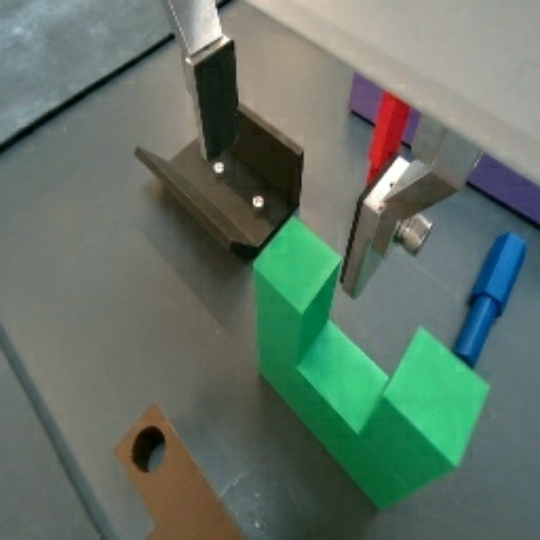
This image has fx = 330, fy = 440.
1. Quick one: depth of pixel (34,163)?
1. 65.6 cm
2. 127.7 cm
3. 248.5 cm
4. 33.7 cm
4
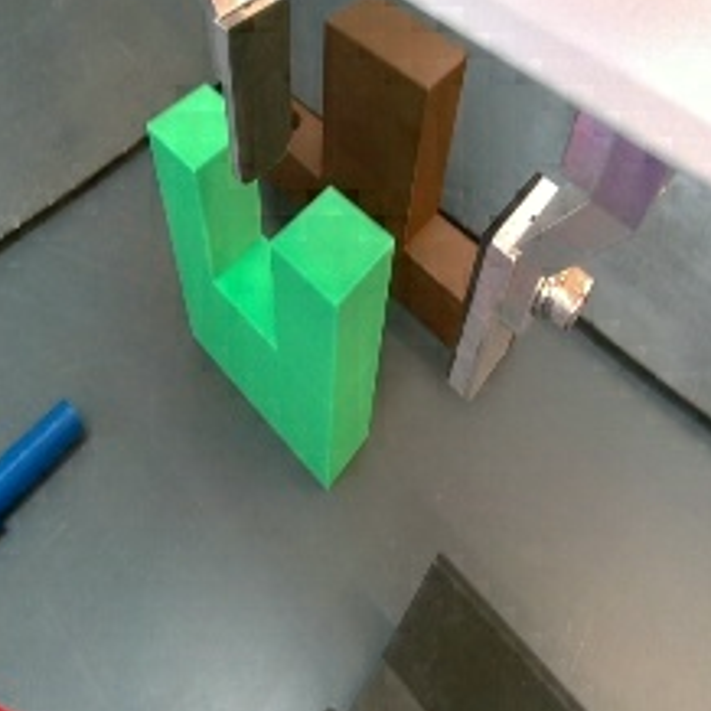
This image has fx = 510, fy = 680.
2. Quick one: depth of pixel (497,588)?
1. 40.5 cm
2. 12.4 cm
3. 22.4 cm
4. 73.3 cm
3
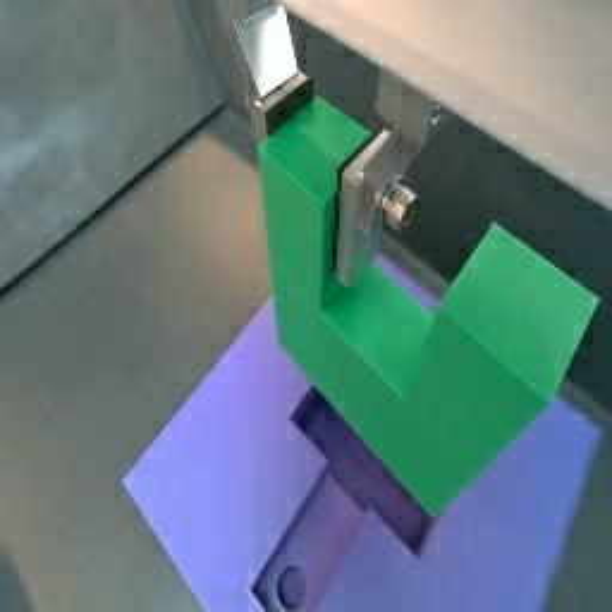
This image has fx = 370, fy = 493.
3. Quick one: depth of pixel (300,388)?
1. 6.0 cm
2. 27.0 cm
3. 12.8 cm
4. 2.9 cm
2
